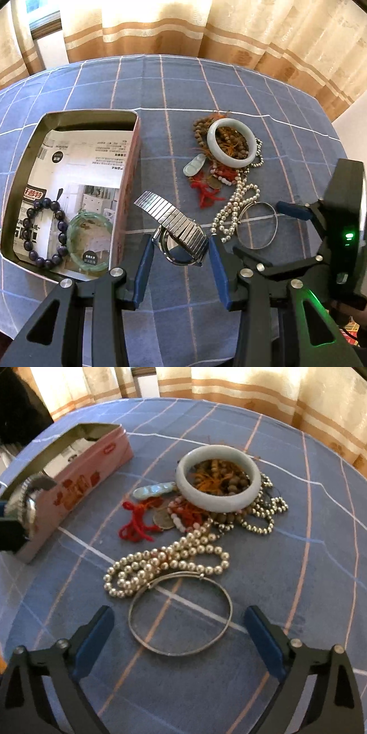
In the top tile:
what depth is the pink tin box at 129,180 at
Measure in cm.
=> about 18.2 centimetres
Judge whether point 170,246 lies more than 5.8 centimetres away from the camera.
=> yes
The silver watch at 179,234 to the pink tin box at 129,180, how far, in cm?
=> about 9.7 centimetres
